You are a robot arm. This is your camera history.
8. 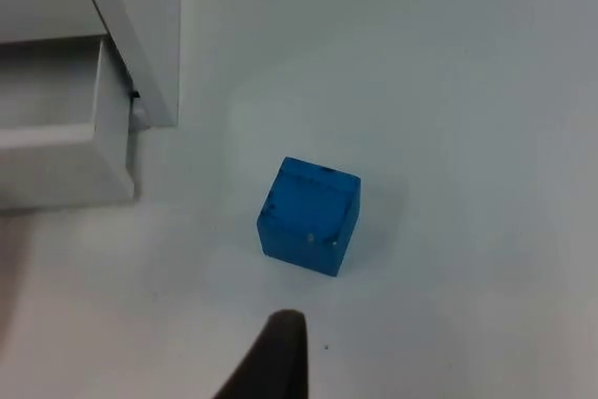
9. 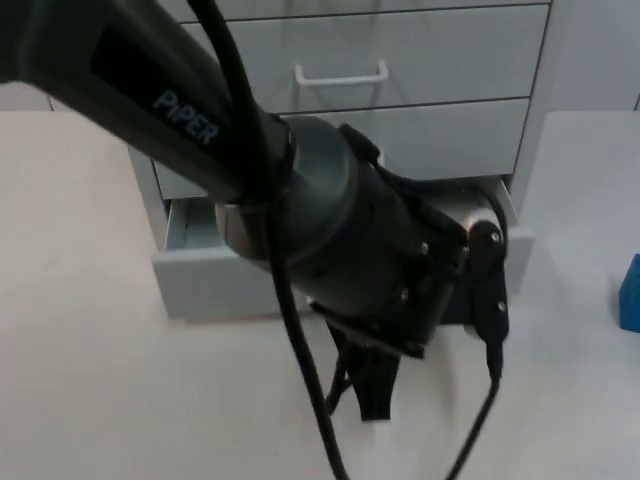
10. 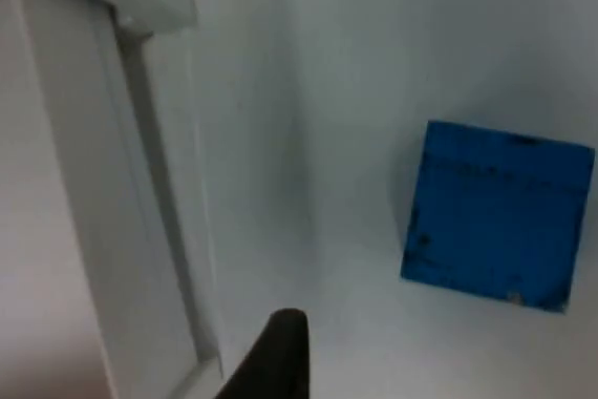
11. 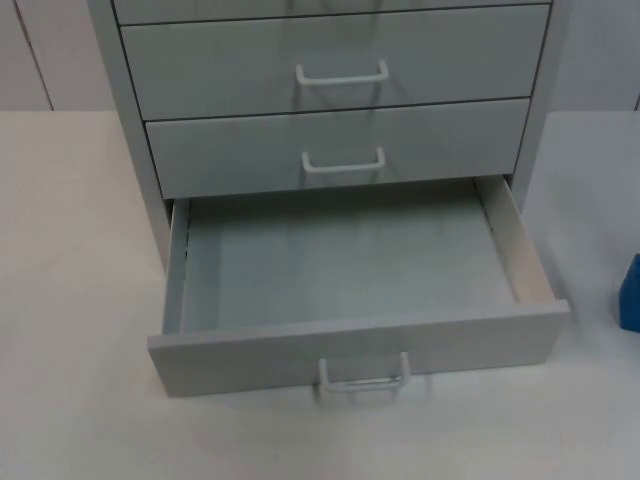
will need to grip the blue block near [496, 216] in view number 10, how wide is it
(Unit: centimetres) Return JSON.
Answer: {"result_cm": 5.0}
